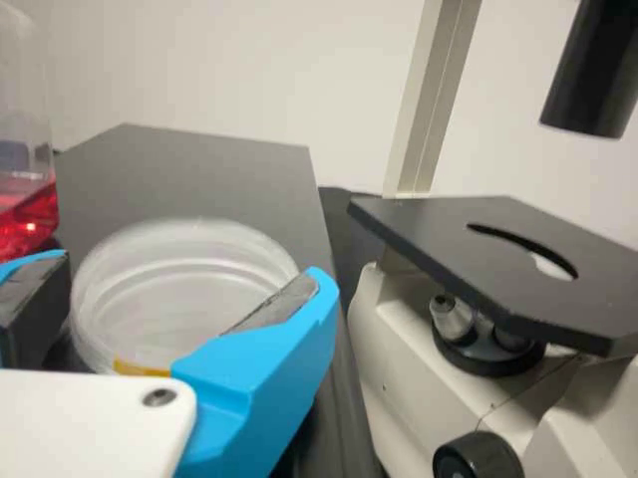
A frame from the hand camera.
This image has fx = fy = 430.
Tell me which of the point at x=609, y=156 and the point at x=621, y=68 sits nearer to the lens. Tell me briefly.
Pretty sure it's the point at x=621, y=68.

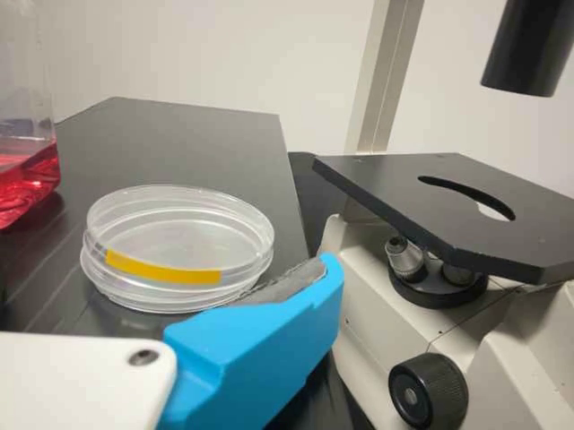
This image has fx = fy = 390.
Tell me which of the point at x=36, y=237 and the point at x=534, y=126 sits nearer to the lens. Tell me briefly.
Pretty sure it's the point at x=36, y=237.

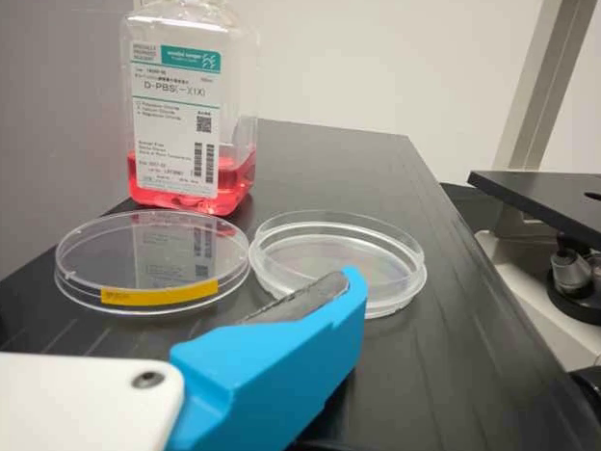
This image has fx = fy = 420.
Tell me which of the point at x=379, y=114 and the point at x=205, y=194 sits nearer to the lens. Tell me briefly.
Pretty sure it's the point at x=205, y=194.

